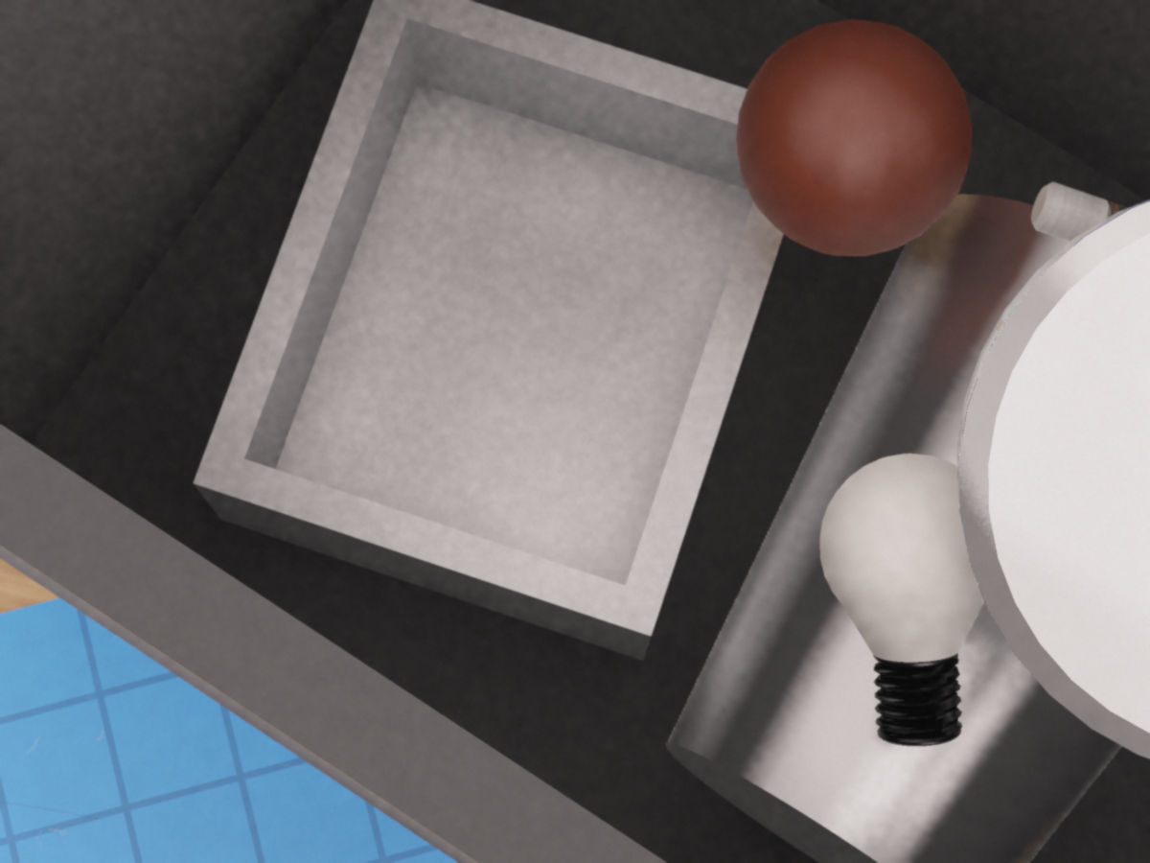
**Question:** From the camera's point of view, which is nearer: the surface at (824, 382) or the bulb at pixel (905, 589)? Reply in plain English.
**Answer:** The bulb at pixel (905, 589) sits closer.

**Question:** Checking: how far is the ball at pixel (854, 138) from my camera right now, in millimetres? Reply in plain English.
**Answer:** It's 399 mm away.

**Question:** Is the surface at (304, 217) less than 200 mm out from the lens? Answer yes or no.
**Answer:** No.

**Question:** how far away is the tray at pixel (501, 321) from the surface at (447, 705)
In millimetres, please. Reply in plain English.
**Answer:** Roughly 77 mm.

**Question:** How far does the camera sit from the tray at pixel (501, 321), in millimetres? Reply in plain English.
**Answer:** About 492 mm from the camera.

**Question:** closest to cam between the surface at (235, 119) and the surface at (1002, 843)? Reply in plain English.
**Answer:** The surface at (1002, 843) is closer.

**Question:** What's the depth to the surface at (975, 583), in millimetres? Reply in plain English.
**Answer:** I'd say 380 mm.

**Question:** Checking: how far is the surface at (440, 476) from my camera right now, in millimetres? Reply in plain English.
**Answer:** Approximately 486 mm.

